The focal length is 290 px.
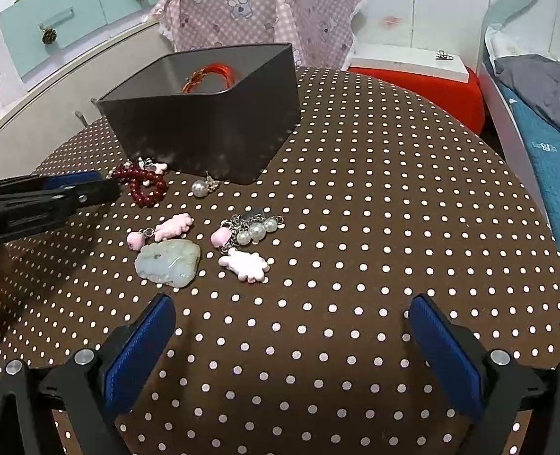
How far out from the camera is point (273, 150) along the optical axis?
206mm

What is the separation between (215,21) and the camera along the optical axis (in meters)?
0.80

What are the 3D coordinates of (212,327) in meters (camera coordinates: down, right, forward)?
(0.048, -0.033, 0.134)

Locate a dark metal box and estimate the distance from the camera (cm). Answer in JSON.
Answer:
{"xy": [216, 129], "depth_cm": 16.4}

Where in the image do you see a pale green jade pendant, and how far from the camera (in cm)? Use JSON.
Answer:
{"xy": [169, 264], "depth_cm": 15.3}

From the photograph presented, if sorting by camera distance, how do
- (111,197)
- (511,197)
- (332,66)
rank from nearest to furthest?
(511,197)
(111,197)
(332,66)

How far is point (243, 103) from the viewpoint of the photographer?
0.16 m

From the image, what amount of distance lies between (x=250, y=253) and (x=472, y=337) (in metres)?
0.12

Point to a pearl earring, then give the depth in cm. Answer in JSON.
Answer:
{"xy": [202, 188], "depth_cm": 19.0}

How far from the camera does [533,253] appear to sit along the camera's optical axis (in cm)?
12.4

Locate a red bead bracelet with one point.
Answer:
(145, 186)

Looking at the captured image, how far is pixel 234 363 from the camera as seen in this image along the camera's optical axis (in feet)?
0.40

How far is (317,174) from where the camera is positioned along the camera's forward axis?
0.627 ft

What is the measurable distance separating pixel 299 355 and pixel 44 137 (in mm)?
848

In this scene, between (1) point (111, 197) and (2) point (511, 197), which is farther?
(1) point (111, 197)

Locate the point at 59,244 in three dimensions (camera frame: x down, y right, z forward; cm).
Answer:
(1.6, -18.1, 19.0)

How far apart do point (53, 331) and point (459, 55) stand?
5.691 feet

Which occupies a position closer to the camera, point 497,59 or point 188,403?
point 188,403

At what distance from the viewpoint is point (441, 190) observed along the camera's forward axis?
0.17 meters

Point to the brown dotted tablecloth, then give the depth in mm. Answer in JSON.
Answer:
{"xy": [363, 214], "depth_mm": 163}

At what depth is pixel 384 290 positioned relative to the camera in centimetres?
13.3

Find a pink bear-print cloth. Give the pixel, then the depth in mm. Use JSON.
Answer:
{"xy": [264, 11], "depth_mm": 722}
